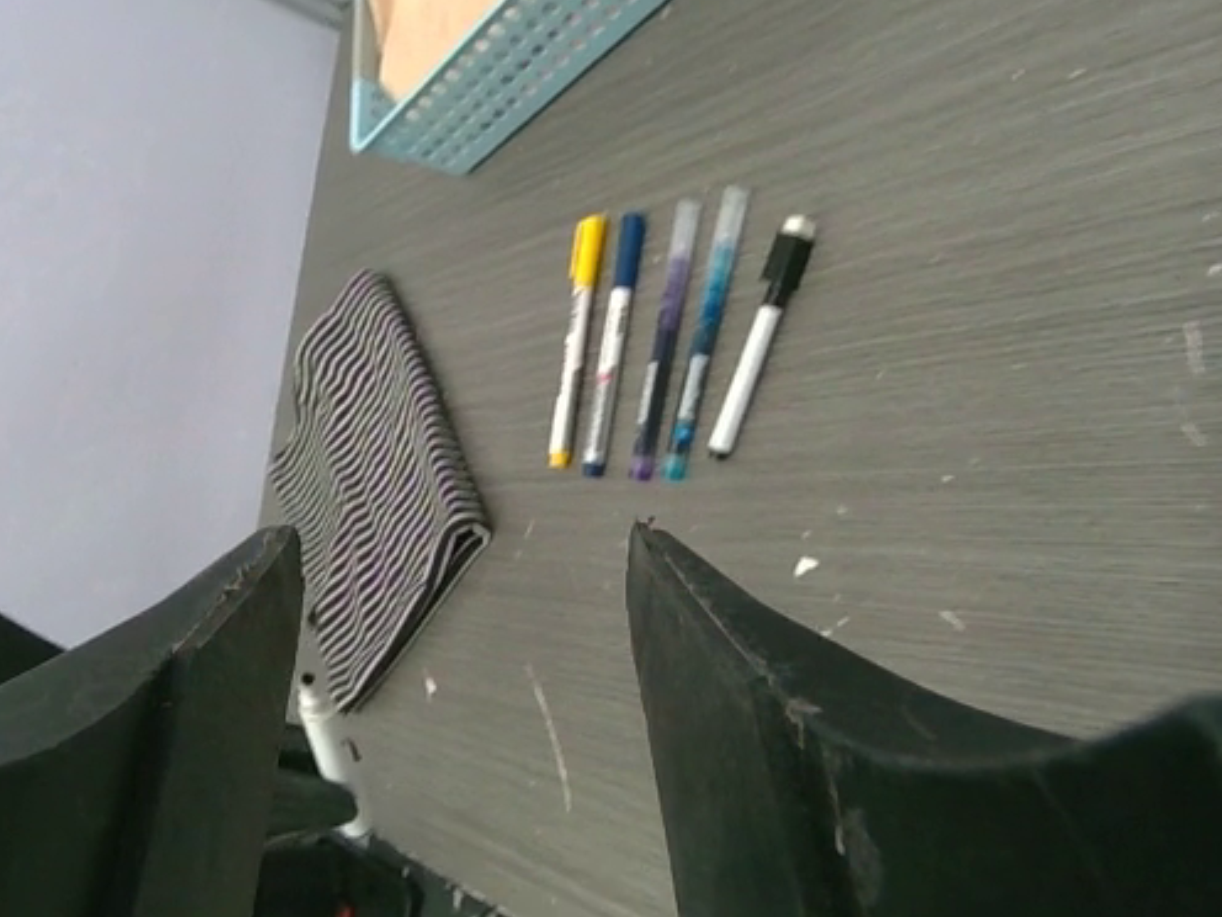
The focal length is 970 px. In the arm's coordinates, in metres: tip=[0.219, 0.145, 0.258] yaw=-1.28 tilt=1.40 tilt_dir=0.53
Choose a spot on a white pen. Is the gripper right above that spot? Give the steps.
White pen: pixel (792, 242)
Where the gripper would land: (1148, 678)
Gap right in the image ~ -0.085 m
Gap up in the image ~ 0.191 m
Image right, in the arm's axes = (cos(yaw), sin(yaw)) = (cos(-1.28), sin(-1.28)) = (0.287, -0.958)
Image up, in the arm's axes = (-sin(yaw), cos(yaw)) = (0.958, 0.287)
Move = gap right * image right + gap up * image up = -0.085 * (0.287, -0.958) + 0.191 * (0.958, 0.287) = (0.159, 0.136) m
Target = tip + move = (0.219, 0.145) + (0.159, 0.136) = (0.378, 0.281) m
Length of the move = sqrt(0.159**2 + 0.136**2) = 0.209 m
Lined up (within 0.02 m)? 0.209 >= 0.02, so no
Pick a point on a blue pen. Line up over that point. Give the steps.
Blue pen: pixel (732, 210)
Where the gripper would land: (1148, 678)
Gap right in the image ~ -0.116 m
Gap up in the image ~ 0.228 m
Image right, in the arm's axes = (cos(yaw), sin(yaw)) = (cos(-1.28), sin(-1.28)) = (0.287, -0.958)
Image up, in the arm's axes = (-sin(yaw), cos(yaw)) = (0.958, 0.287)
Move = gap right * image right + gap up * image up = -0.116 * (0.287, -0.958) + 0.228 * (0.958, 0.287) = (0.185, 0.177) m
Target = tip + move = (0.219, 0.145) + (0.185, 0.177) = (0.404, 0.322) m
Length of the move = sqrt(0.185**2 + 0.177**2) = 0.256 m
Already lined up (within 0.02 m)? 0.256 >= 0.02, so no
